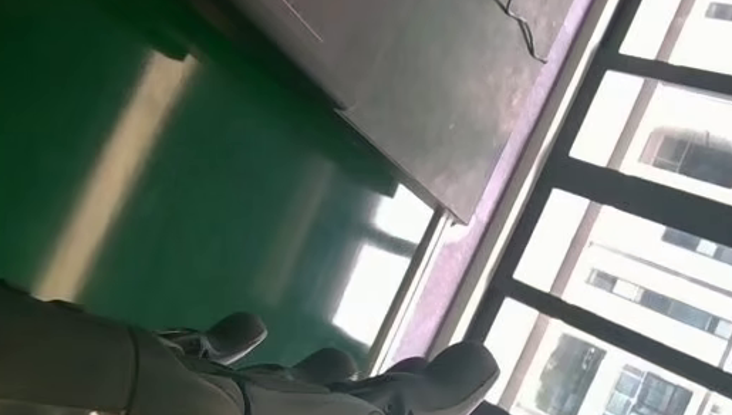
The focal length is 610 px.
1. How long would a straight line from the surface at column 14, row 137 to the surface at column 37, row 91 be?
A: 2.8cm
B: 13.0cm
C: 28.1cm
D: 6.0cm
A
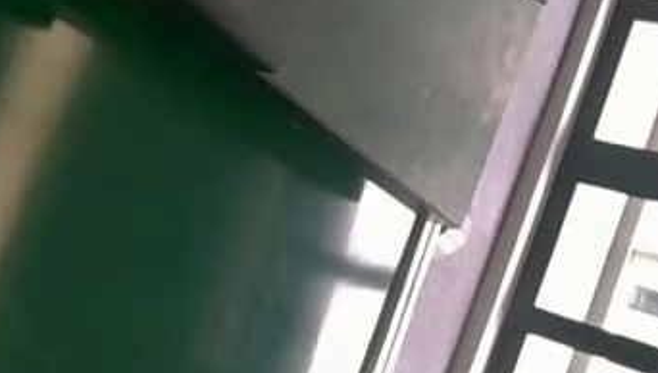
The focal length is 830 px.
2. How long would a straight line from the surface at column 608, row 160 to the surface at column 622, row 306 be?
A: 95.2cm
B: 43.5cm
B
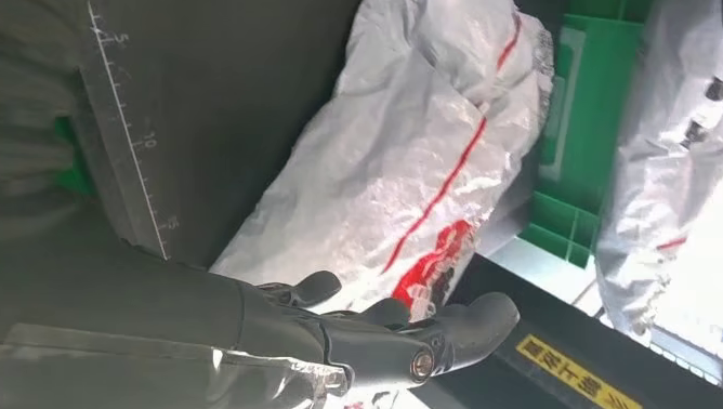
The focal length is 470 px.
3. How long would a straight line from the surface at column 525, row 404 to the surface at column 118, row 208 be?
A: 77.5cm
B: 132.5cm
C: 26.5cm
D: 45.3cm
C
